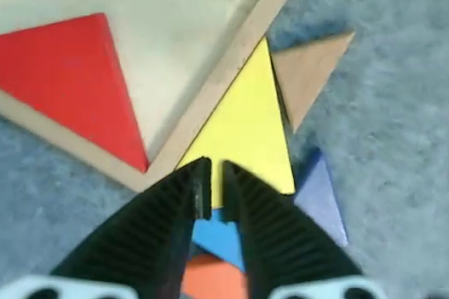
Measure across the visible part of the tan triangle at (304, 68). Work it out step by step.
Real span: about 2.4 cm
Opposite edges: (276, 52), (326, 82)
Span in pixels = sqrt((326 - 276)^2 + (82 - 52)^2) = 58 px
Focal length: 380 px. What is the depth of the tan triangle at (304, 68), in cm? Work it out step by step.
Distance from the camera = focal length * real span / span in pixels = 380 * 2.4 / 58 = 15.7 cm
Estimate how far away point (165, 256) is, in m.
0.08
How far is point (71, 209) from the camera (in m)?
0.18
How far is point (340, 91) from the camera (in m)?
0.17
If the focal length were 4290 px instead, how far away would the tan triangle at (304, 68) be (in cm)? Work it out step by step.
Distance from the camera = focal length * real span / span in pixels = 4290 * 2.4 / 58 = 177.5 cm
